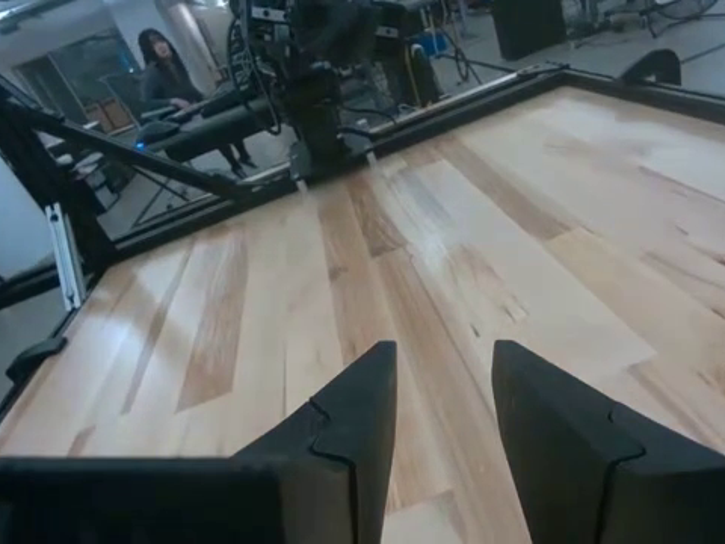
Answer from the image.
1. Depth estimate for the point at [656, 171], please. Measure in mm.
414mm, roughly.
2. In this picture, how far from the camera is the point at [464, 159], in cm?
It's about 60.1cm away.
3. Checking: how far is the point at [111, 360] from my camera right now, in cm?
The depth is 48.9cm.
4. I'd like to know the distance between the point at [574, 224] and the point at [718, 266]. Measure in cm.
About 11.7cm.
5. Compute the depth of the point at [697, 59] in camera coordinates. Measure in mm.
3018mm, roughly.
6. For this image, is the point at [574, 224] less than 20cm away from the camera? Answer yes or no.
no
